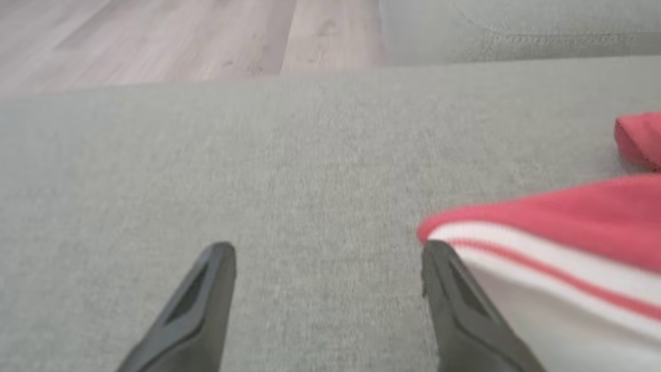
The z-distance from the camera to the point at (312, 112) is 0.28m.
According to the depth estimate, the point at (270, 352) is 0.15m from the camera.
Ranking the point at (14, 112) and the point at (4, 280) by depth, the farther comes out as the point at (14, 112).
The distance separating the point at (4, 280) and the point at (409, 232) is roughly 0.17m.
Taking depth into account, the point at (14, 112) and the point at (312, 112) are 0.21m apart.
